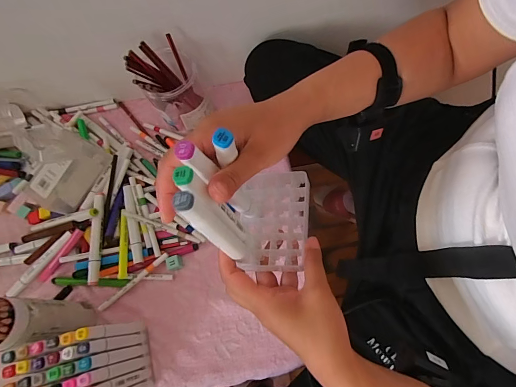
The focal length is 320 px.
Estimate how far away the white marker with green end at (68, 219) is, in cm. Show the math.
Edge pixels: (30, 229), (99, 211)
True size ~ 12.3 cm
Size in the image = sqrt((99 - 30)**2 + (229 - 211)**2) = 71 px
Distance from the camera = focal length * true size / size in the image = 320 * 12.3 / 71 = 55.4 cm
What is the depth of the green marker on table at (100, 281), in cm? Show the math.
Edge pixels: (51, 281), (127, 283)
True size ~ 12.9 cm
Size in the image = sqrt((127 - 51)**2 + (283 - 281)**2) = 76 px
Distance from the camera = focal length * true size / size in the image = 320 * 12.9 / 76 = 54.3 cm
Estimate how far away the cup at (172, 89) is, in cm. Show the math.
Edge pixels: (139, 42), (198, 122)
True size ~ 17.8 cm
Size in the image = sqrt((198 - 139)**2 + (122 - 42)**2) = 99 px
Distance from the camera = focal length * true size / size in the image = 320 * 17.8 / 99 = 57.5 cm
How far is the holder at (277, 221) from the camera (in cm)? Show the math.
Edge pixels: (273, 171), (273, 271)
True size ~ 11.0 cm
Size in the image = 271 - 171 = 100 px
Distance from the camera = focal length * true size / size in the image = 320 * 11.0 / 100 = 35.2 cm
